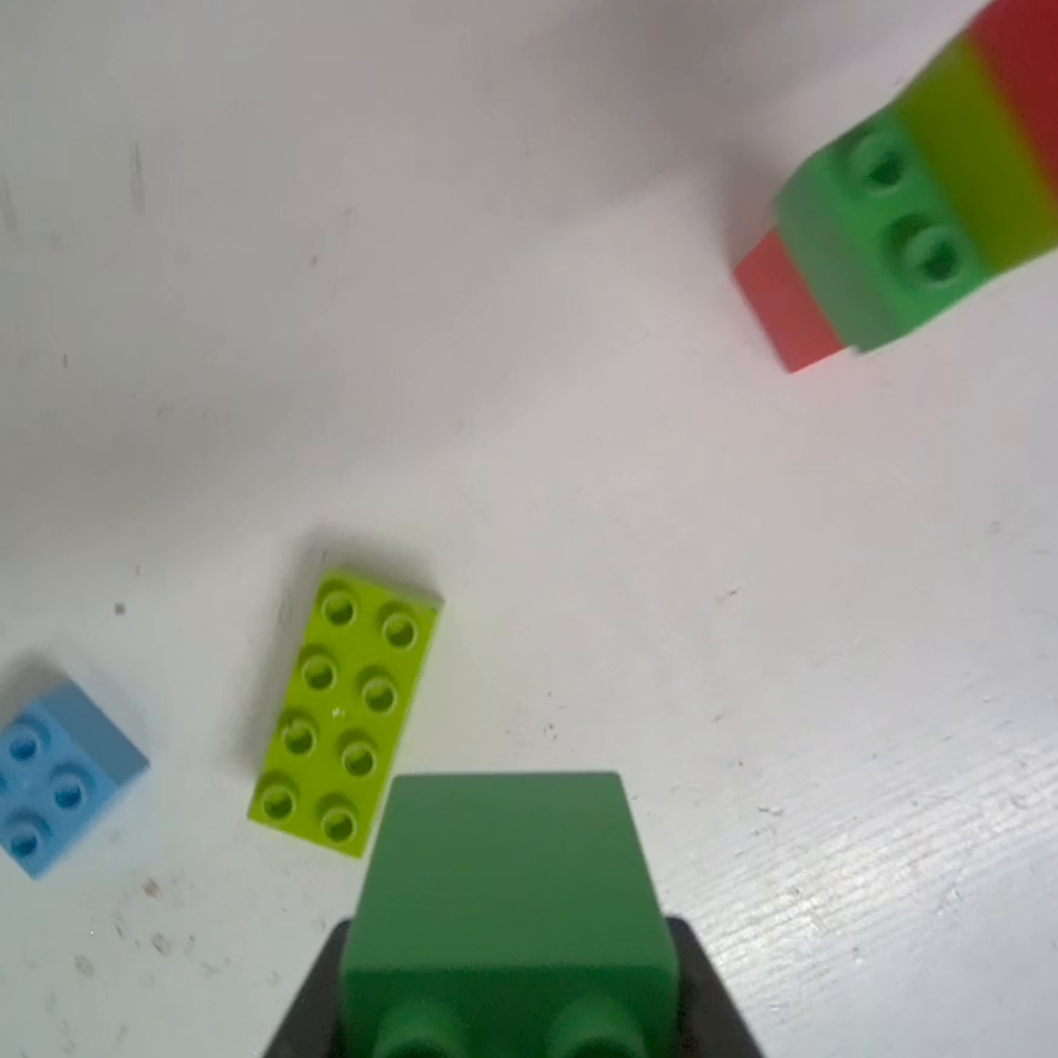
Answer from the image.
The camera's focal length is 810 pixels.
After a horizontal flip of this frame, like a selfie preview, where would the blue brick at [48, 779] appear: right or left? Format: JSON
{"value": "right"}
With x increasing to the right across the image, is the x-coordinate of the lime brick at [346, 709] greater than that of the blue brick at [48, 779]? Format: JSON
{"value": "yes"}
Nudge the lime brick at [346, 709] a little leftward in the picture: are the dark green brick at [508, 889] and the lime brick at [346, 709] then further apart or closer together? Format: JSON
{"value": "further apart"}
